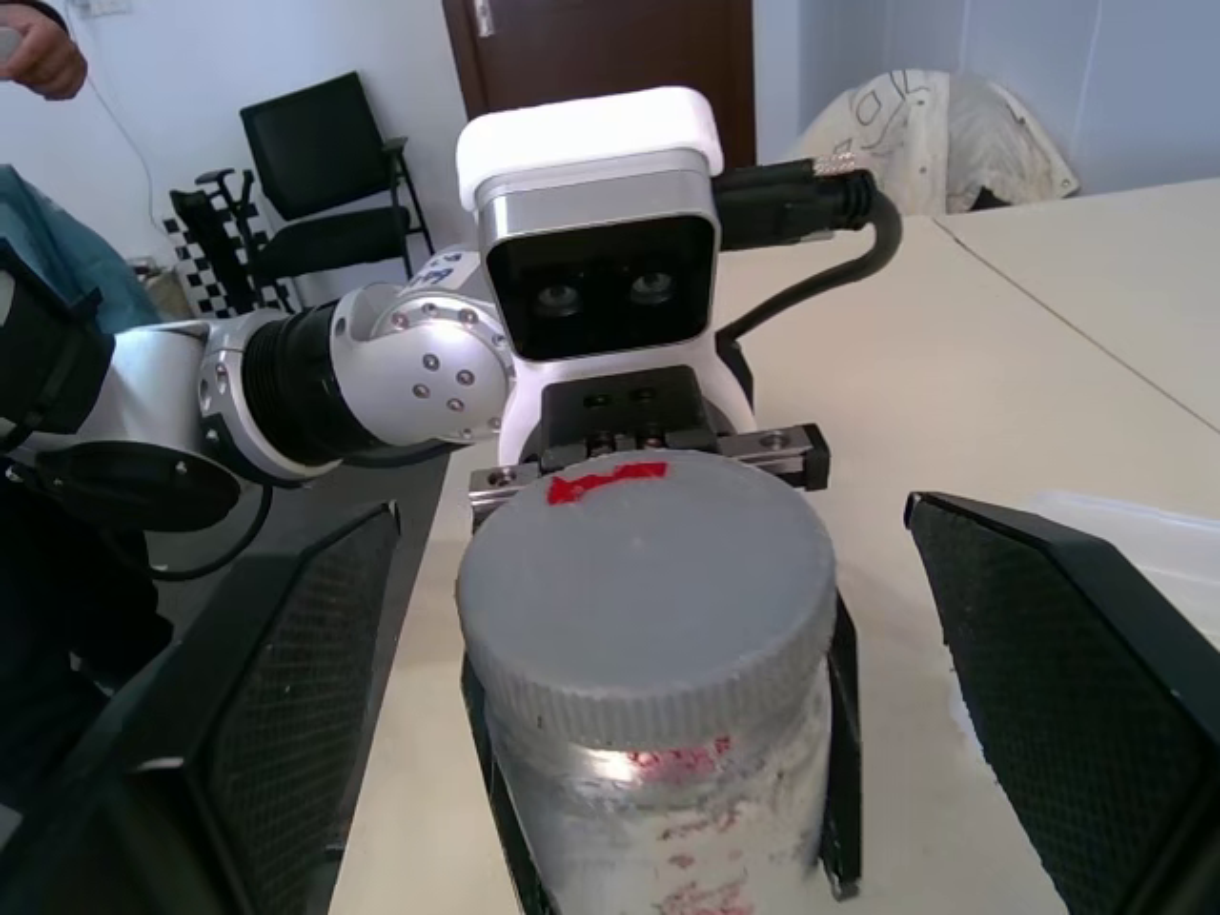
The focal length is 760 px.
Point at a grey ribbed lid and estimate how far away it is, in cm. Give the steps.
Pixel: (641, 610)
Edge pixels: (458, 600), (833, 600)
Size in pixels = 833 - 458 = 375 px
Physical size: about 4.3 cm
Distance = focal length * physical size / size in pixels = 760 * 4.3 / 375 = 8.7 cm
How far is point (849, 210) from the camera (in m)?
0.154
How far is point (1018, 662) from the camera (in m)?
0.077
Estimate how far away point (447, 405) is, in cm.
25.6
